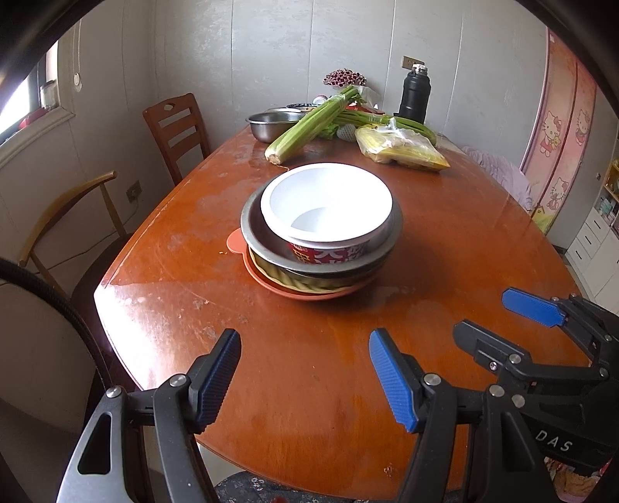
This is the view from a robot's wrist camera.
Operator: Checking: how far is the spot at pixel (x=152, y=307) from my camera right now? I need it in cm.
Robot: 20.4
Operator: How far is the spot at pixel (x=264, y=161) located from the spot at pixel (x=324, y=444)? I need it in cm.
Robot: 47.7
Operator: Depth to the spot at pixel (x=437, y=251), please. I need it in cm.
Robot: 28.0
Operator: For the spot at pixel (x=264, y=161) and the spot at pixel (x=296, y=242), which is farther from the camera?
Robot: spot at pixel (x=264, y=161)
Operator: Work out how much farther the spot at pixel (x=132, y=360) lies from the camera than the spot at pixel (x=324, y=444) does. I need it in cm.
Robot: 2.8
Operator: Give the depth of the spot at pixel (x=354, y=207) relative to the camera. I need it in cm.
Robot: 22.9
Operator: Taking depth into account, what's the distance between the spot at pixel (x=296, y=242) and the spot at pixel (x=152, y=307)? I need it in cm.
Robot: 16.6
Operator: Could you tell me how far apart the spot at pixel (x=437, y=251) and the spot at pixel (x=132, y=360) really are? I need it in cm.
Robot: 36.9
